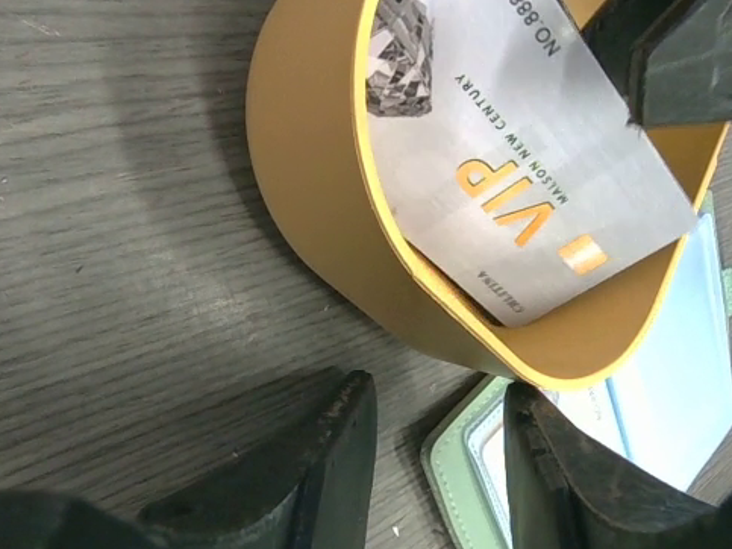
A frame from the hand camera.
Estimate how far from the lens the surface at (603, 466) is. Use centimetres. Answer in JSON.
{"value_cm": 8.5}
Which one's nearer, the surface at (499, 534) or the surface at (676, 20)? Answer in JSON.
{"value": "surface at (676, 20)"}
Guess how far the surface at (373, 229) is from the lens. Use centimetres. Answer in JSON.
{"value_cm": 10.3}
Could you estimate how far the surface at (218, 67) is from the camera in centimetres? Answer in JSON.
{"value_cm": 12.9}
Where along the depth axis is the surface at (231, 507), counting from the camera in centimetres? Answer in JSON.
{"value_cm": 7.6}
